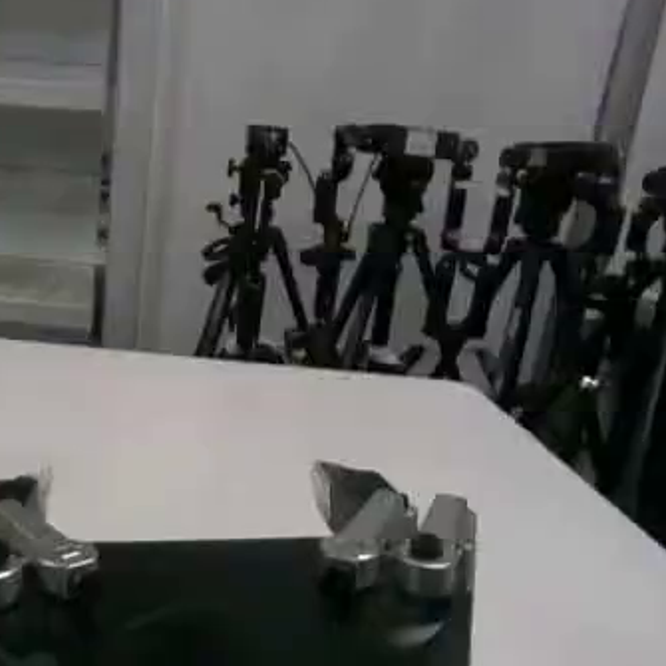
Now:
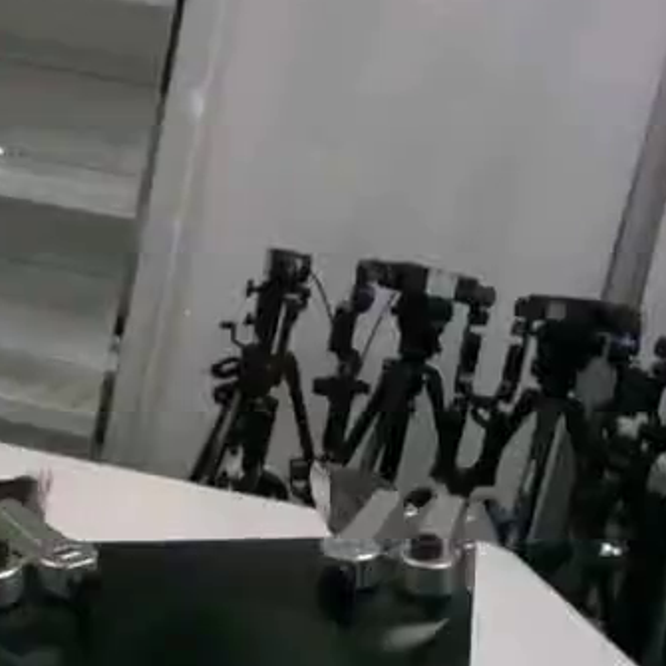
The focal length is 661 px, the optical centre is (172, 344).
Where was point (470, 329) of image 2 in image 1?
[454, 185]
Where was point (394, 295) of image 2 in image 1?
[375, 158]
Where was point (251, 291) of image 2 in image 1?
[232, 170]
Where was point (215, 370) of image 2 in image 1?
[206, 253]
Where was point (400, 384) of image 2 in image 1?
[386, 247]
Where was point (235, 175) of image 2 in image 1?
[209, 53]
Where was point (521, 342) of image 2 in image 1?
[507, 193]
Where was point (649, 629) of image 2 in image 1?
[628, 446]
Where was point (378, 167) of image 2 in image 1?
[356, 26]
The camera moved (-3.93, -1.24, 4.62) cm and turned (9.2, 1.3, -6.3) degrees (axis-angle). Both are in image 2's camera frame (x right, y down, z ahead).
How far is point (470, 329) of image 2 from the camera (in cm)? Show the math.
In image 1: (454, 185)
Lens distortion: small
Corrected for the turn = (454, 185) rotated by (-9.2, -1.3, 6.3) degrees = (440, 325)
Shift in x = 440 - 470 = -30 px
Pixels from centre = 440 - 172 = 268 px
Depth = (focal length * move right - pixels from centre * move ahead) / shift = (661 * (-3.93) - 268 * 4.62) / (-30) = (-2597.73 - 1238.16) / (-30) = -3835.89 / (-30) = 127.9 cm
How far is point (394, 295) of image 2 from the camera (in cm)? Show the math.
In image 1: (375, 158)
Lens distortion: small
Corrected for the turn = (375, 158) rotated by (-9.2, -1.3, 6.3) degrees = (366, 291)
Shift in x = 366 - 394 = -28 px
Pixels from centre = 366 - 172 = 194 px
Depth = (focal length * move right - pixels from centre * move ahead) / shift = (661 * (-3.93) - 194 * 4.62) / (-28) = (-2597.73 - 896.28) / (-28) = -3494.01 / (-28) = 124.8 cm
